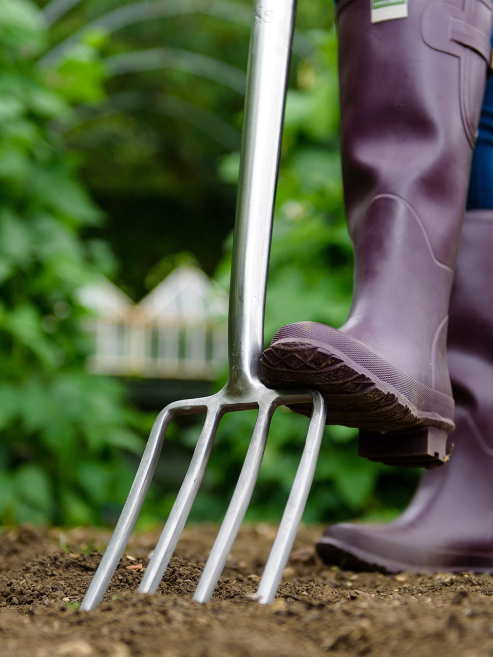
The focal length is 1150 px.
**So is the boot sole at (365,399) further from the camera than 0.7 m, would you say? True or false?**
True.

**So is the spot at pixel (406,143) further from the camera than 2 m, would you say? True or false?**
False.

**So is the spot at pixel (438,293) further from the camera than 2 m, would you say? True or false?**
False.

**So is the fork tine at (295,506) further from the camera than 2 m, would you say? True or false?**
False.

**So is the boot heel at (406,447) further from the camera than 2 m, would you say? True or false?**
False.

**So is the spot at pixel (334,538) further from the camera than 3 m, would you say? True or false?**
False.

